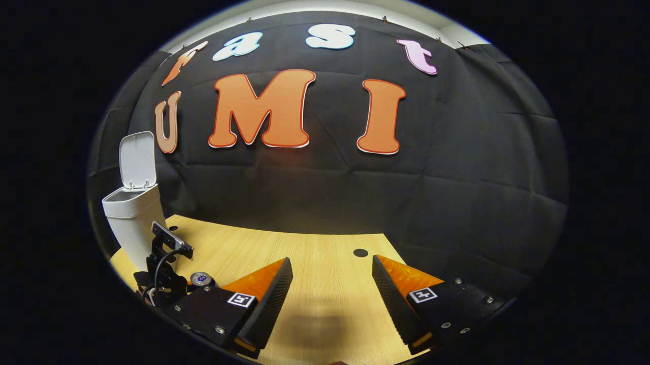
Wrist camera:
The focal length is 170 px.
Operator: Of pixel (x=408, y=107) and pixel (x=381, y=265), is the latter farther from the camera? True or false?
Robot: False.
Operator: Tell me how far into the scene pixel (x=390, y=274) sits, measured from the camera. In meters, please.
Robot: That's 0.102 meters.
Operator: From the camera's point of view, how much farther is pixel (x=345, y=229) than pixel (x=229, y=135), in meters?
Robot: Roughly 0.202 meters farther from the camera.
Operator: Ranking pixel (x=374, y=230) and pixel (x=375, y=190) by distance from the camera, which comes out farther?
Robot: That would be pixel (x=374, y=230).
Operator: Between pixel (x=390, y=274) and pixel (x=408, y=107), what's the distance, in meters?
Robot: ~0.576 meters
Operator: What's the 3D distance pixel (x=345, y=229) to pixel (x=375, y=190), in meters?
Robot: Somewhere around 0.218 meters.
